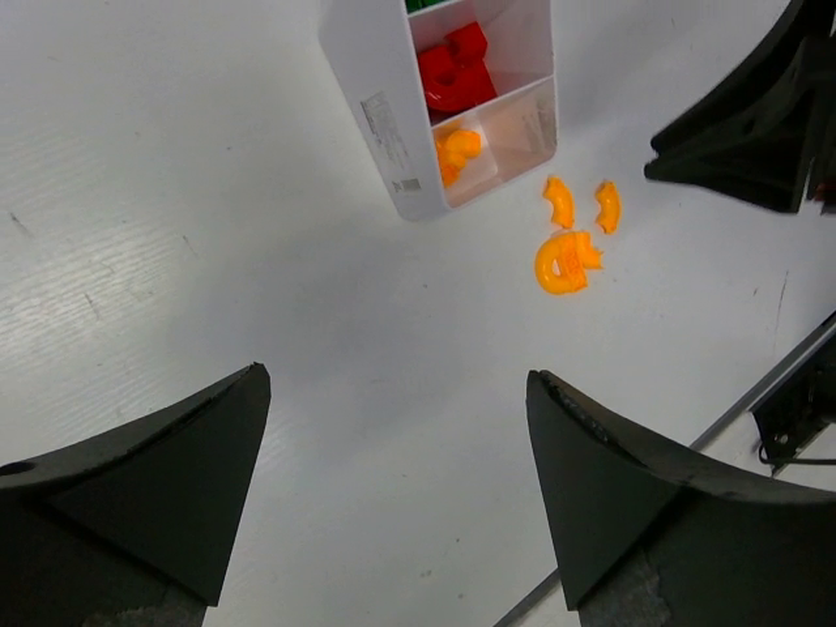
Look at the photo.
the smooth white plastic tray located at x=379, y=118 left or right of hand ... left
